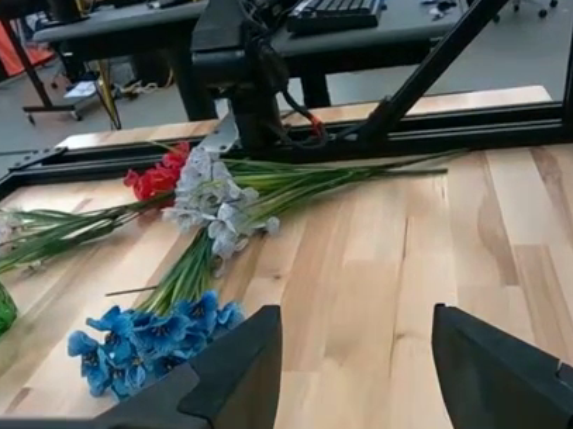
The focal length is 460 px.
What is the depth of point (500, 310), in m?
0.311
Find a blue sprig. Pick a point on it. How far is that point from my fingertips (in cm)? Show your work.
Where the fingertips would meet: at (360, 324), depth ≈ 11.0 cm
Blue sprig: at (152, 341), depth ≈ 28.7 cm
Forward = object depth − fingertip depth = 28.7 − 11.0 = 17.7 cm
Right of the fingertips ≈ -11.4 cm
Down from the fingertips ≈ 4.2 cm
Total distance = √(forward² + right² + down²) = √(17.7² + (-11.4)² + 4.2²) = 21.5 cm
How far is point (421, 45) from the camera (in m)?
0.748
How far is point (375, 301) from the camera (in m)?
0.339
